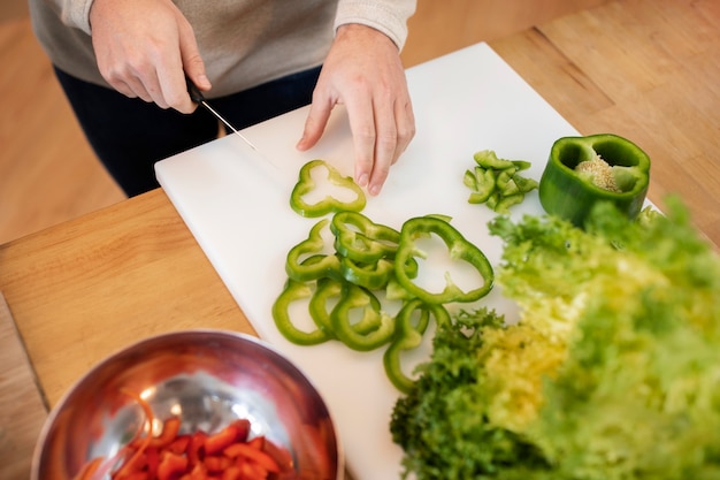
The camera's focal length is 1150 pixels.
Prompt: Grasp planning: width of the hollowed bell pepper near (587, 188)? No need to be exact.
Response: 9 cm

Prompt: So which is further, the black pants or the knife?
Response: the black pants

Prompt: Say the depth of the hollowed bell pepper near (587, 188). No need to be exact.
Response: 86 cm

